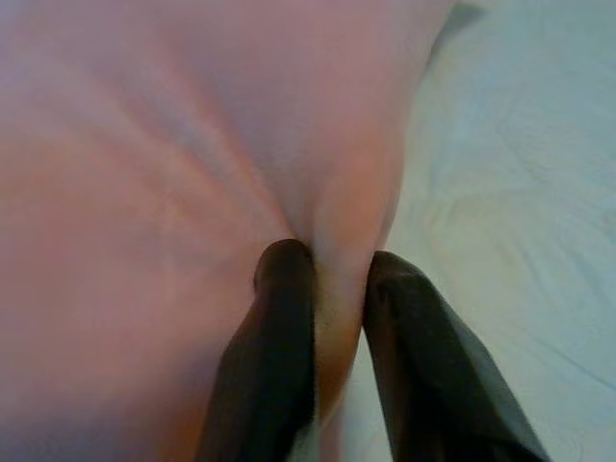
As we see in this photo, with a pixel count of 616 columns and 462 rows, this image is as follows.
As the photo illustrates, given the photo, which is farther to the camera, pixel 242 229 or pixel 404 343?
pixel 242 229

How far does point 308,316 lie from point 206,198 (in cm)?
5.5

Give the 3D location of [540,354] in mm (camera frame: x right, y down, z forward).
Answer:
(110, 60, 183)

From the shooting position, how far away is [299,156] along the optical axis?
9.8cm

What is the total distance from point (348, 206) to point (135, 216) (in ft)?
0.20

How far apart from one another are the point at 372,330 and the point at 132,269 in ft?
0.21

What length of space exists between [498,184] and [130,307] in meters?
0.22

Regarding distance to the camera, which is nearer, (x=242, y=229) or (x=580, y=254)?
(x=242, y=229)

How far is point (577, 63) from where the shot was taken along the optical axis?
33.1 centimetres

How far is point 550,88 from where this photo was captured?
30.4 centimetres

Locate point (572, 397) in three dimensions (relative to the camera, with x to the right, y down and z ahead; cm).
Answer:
(11.9, 7.6, 17.4)

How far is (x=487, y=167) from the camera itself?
0.806 ft

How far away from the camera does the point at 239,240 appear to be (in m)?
0.11

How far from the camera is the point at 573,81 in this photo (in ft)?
1.03

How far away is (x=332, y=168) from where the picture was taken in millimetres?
94

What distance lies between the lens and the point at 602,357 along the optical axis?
0.611ft

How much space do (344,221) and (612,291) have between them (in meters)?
0.20

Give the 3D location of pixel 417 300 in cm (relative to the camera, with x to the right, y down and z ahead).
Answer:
(2.0, 1.3, 7.2)

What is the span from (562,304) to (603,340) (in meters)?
0.02

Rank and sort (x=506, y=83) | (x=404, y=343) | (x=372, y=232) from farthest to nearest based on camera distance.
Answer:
(x=506, y=83)
(x=372, y=232)
(x=404, y=343)

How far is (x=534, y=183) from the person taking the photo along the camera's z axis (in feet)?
0.80

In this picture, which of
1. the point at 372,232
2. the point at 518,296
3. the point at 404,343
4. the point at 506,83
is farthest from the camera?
the point at 506,83

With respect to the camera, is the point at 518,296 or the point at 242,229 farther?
the point at 518,296
